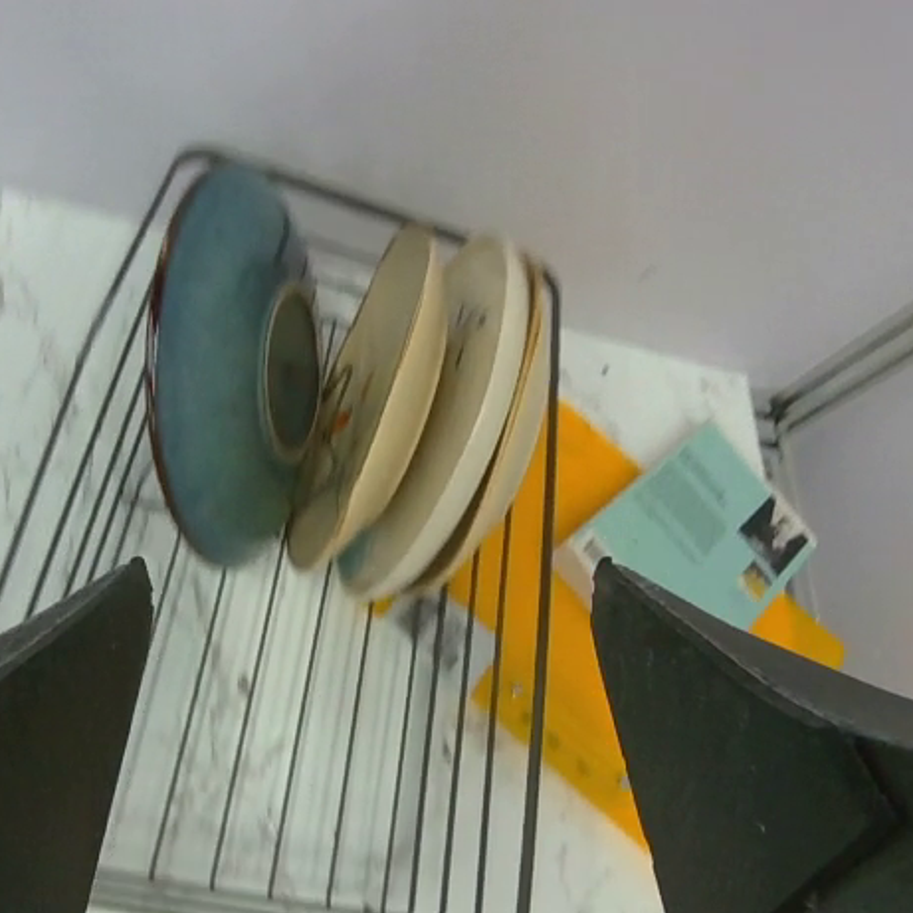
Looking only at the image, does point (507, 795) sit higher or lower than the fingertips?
lower
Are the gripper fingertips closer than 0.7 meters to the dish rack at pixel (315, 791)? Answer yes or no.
yes
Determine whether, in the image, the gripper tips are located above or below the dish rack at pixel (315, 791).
above
